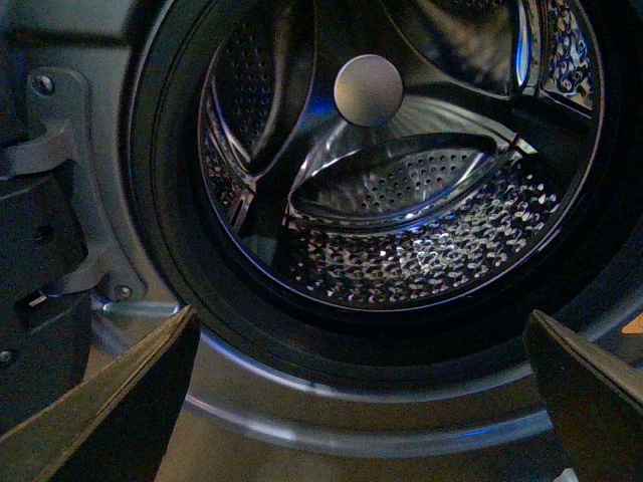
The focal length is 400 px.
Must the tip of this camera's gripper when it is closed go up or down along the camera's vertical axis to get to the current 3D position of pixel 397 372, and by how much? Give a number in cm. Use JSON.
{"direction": "down", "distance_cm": 9.0}

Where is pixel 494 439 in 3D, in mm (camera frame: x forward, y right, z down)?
(368, 161, 178)

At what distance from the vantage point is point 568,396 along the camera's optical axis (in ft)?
0.27

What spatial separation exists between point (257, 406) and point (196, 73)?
0.28m

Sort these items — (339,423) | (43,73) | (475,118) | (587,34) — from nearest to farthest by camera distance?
(43,73), (587,34), (339,423), (475,118)

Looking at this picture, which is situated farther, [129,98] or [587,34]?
[587,34]

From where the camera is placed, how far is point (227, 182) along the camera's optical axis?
65.4cm

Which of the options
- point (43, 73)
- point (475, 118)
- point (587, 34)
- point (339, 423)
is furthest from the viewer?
point (475, 118)

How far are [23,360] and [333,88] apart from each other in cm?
54.7

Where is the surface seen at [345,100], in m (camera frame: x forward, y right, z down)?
(0.637, 0.038, -0.232)

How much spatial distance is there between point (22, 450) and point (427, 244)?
631mm

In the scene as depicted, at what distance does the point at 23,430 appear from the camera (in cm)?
6.1

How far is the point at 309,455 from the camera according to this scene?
37.5cm

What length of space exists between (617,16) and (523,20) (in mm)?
381

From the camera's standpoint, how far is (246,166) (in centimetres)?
69.6

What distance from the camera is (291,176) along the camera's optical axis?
0.72 m

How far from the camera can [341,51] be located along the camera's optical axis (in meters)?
0.60

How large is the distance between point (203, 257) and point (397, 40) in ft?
1.58

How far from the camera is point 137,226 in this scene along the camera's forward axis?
0.26 m

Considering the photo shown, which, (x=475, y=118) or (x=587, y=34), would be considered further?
(x=475, y=118)

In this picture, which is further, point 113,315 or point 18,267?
point 113,315

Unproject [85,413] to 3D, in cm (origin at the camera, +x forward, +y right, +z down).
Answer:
(6.4, -3.8, 2.7)

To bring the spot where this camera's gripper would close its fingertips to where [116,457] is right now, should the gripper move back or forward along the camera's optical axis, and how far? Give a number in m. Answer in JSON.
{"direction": "back", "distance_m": 0.034}

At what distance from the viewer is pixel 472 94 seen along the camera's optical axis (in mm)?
642

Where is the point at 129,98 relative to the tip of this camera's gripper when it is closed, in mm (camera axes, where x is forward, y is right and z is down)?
(119, -117, -101)

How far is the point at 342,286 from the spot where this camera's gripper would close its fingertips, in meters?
0.44

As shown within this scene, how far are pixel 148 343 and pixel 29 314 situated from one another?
21.8 cm
